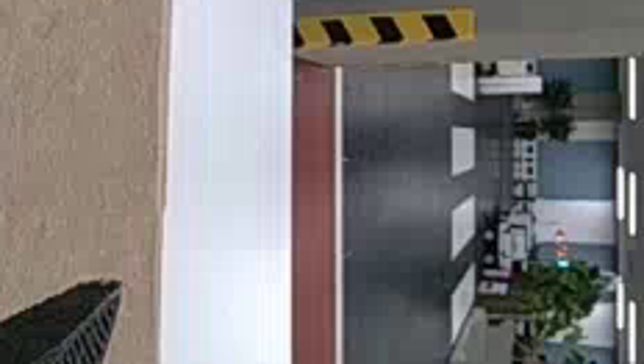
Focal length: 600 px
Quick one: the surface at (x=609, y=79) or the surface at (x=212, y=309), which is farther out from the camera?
The surface at (x=609, y=79)
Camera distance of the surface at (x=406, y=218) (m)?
4.60 meters
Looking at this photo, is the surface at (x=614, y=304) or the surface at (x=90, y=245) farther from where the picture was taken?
The surface at (x=614, y=304)
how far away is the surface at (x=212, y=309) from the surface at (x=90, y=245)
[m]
0.16 meters
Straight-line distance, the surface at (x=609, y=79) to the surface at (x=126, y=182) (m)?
10.96 meters
